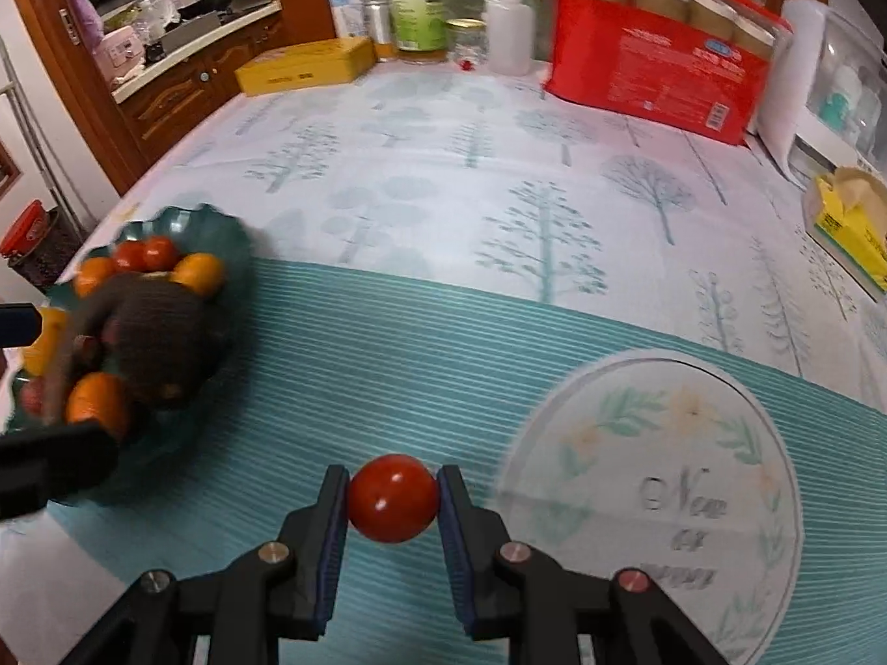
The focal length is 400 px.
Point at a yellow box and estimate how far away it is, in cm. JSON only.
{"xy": [306, 66], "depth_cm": 40.5}
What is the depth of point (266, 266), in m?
0.26
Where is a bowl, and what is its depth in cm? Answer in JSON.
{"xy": [183, 225], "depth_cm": 26.8}
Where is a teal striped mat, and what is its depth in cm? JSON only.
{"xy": [326, 349], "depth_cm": 21.7}
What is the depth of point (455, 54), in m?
0.42
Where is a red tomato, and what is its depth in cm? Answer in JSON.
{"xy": [392, 502], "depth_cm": 10.5}
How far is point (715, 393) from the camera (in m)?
0.17
